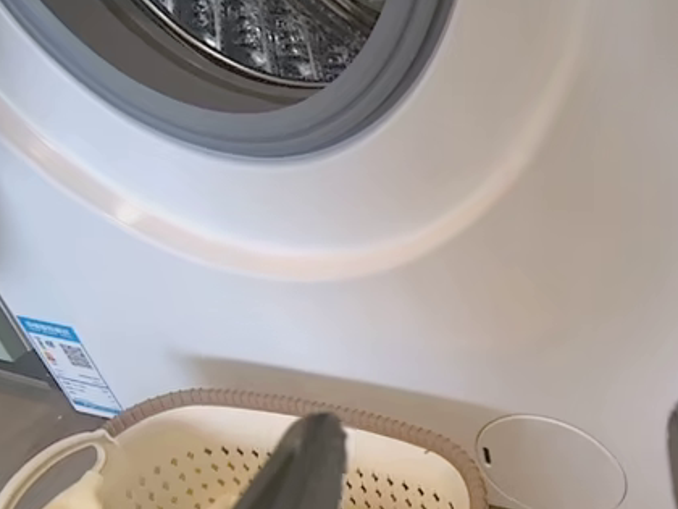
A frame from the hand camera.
Of the surface at (138, 359) and the surface at (412, 239), the one sitting further away is the surface at (138, 359).
Looking at the surface at (599, 462) and the surface at (160, 272), what sits nearer the lens is the surface at (599, 462).
In this image, the depth of the surface at (538, 393) is roughly fifty centimetres.
